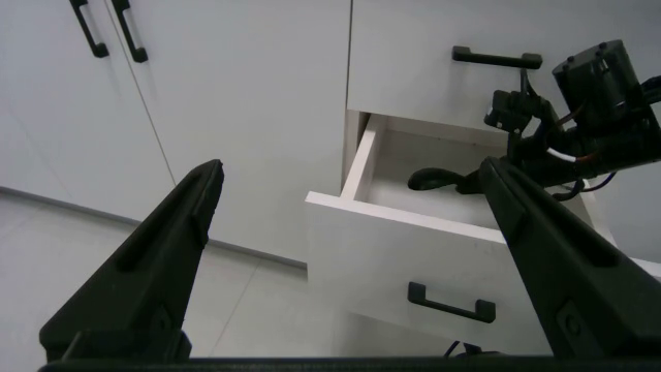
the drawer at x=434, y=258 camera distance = 383 mm.
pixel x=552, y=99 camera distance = 442 mm.
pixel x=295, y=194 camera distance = 669 mm.
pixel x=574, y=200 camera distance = 462 mm.
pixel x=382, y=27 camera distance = 439 mm.
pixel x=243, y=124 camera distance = 592 mm.
